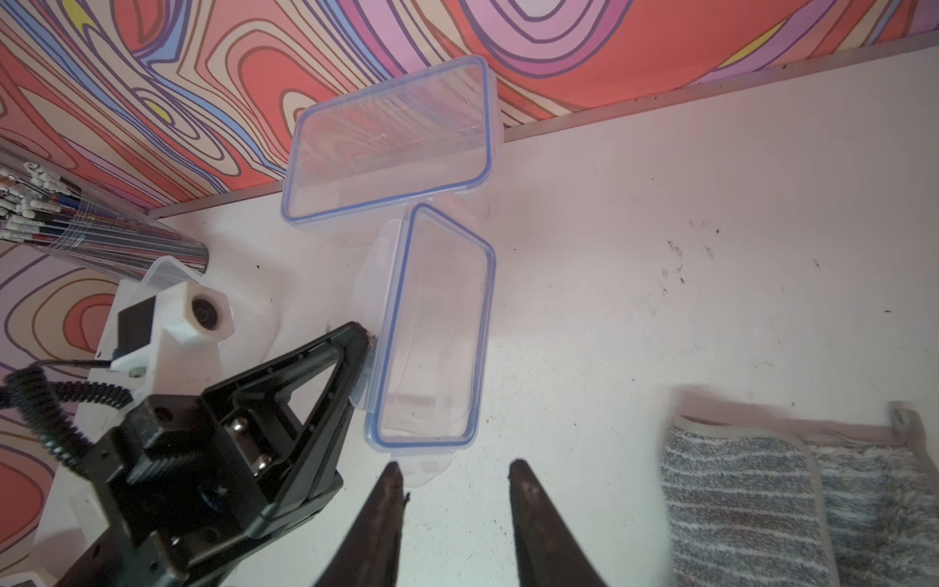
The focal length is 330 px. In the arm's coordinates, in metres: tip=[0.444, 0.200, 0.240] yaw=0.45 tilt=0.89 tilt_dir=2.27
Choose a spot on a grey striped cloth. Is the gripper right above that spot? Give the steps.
Grey striped cloth: at (761, 494)
Where the gripper would land: (526, 451)
Gap right in the picture ≈ 0.160 m
Gap up in the picture ≈ -0.022 m
Picture right, in the arm's axes = (cos(yaw), sin(yaw)) = (cos(0.45), sin(0.45)) = (0.900, 0.435)
Picture up, in the arm's axes = (-sin(yaw), cos(yaw)) = (-0.435, 0.900)
Move = gap right × picture right + gap up × picture up = 0.160 × (0.900, 0.435) + (-0.022) × (-0.435, 0.900) = (0.154, 0.050) m
New position = tip + move = (0.444, 0.200) + (0.154, 0.050) = (0.598, 0.250) m
Distance to move = √(0.154² + 0.050²) = 0.162 m
Lined up (within 0.02 m)? 0.162 ≥ 0.02, so no
